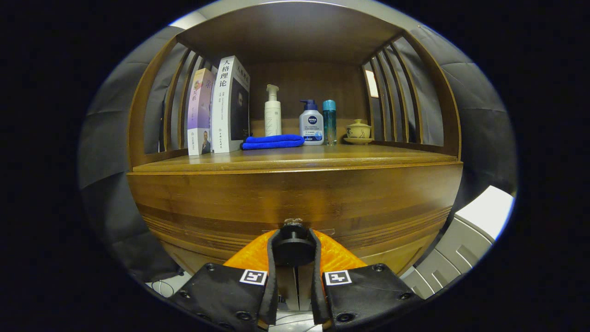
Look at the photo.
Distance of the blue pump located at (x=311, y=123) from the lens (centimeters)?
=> 36.1
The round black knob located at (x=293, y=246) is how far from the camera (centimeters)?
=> 11.5
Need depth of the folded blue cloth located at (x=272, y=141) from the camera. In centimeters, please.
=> 31.8
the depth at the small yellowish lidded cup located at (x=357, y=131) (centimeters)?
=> 38.8
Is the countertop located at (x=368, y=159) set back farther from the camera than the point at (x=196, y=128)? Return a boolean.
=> false
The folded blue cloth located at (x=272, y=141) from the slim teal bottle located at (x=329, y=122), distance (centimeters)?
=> 17.1
